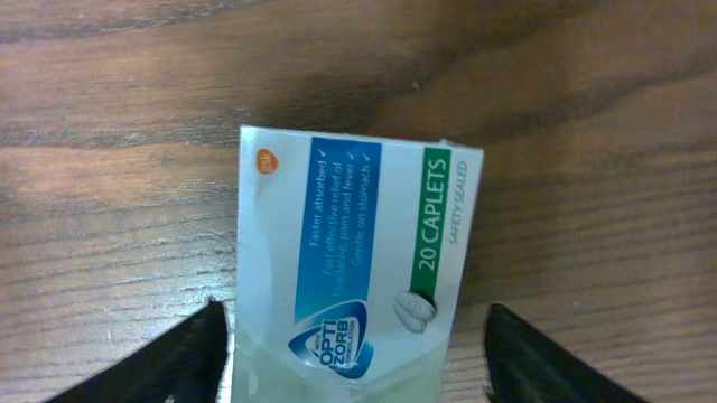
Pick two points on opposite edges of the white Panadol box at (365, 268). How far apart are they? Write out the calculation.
Actual size ~ 4.3 cm
Opposite edges: (238, 264), (461, 271)
Apparent size = sqrt((461 - 238)**2 + (271 - 264)**2) = 223 px
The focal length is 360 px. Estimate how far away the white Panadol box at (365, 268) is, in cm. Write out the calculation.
Depth = focal length * actual size / apparent size = 360 * 4.3 / 223 = 6.9 cm
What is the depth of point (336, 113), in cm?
10.1
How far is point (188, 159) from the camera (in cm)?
10.2
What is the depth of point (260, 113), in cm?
10.1
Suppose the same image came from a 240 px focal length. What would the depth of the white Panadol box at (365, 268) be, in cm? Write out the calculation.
Depth = focal length * actual size / apparent size = 240 * 4.3 / 223 = 4.6 cm
